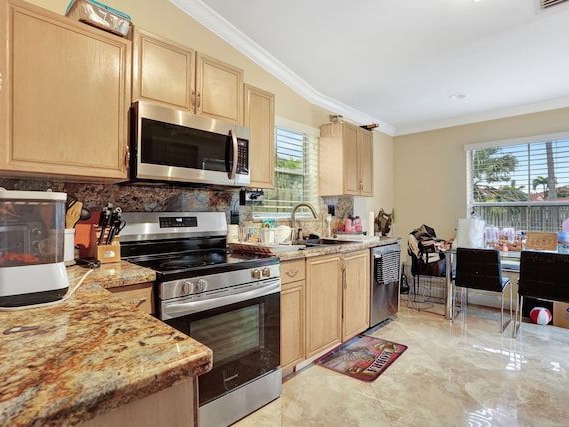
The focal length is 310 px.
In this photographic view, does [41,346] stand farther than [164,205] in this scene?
No

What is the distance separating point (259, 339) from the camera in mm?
1967

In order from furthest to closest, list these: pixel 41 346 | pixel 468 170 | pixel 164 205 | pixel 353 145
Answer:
pixel 468 170 → pixel 353 145 → pixel 164 205 → pixel 41 346

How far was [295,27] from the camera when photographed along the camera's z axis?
2.49 m

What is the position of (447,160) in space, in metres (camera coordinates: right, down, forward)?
(2.48, -0.81, 4.63)

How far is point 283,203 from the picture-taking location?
10.6 feet

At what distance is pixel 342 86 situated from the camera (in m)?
3.54

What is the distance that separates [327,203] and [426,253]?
4.81 feet

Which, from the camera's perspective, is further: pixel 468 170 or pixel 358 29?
pixel 468 170

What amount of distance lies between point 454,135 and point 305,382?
411cm

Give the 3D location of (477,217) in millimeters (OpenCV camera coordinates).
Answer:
(2763, 56, 4336)

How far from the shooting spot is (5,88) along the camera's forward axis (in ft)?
4.58

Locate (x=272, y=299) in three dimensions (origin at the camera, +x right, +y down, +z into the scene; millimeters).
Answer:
(-76, 564, 2033)

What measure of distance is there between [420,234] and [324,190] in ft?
5.15

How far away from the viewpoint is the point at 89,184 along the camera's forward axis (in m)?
1.93

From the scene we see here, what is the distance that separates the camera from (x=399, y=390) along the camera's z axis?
7.06 feet

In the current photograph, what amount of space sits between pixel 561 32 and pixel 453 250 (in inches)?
87.7

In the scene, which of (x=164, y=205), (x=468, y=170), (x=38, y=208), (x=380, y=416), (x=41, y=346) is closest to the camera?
(x=41, y=346)

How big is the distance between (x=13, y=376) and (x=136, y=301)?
943 millimetres

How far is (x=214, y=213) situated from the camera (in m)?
2.40

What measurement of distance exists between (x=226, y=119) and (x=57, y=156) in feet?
3.46

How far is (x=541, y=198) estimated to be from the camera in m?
3.86

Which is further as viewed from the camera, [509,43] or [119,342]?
[509,43]
